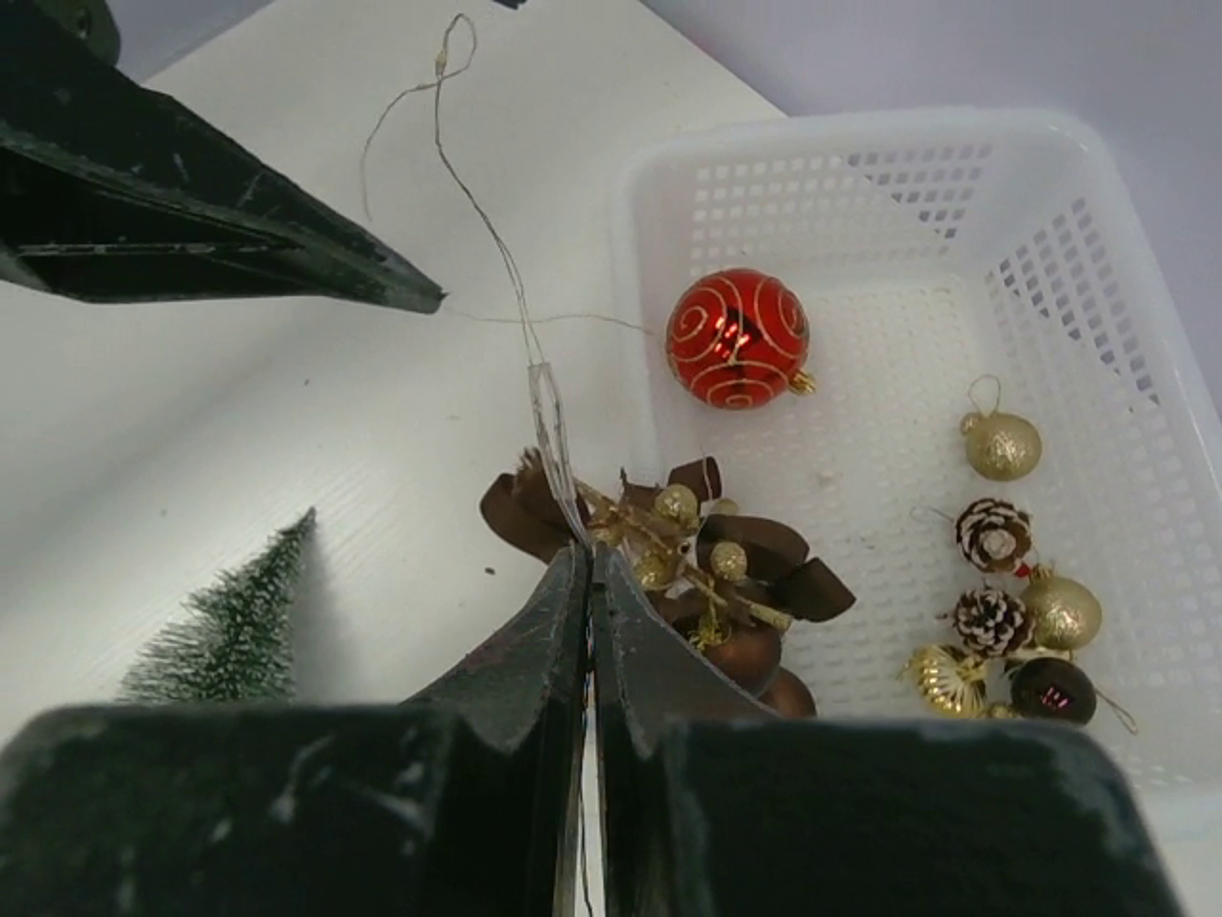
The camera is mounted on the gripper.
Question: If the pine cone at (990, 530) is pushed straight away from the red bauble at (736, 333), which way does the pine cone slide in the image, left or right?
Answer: right

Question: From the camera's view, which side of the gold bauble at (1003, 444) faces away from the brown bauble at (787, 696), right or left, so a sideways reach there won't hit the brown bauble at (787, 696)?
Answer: right

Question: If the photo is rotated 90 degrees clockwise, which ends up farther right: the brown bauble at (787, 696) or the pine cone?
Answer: the pine cone

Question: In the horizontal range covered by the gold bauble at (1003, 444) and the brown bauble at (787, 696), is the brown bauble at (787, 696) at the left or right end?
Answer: left

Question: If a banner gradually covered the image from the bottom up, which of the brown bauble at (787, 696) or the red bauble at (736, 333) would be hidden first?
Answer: the brown bauble

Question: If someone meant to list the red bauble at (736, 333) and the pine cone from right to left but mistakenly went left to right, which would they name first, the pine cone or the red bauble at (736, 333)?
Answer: the red bauble

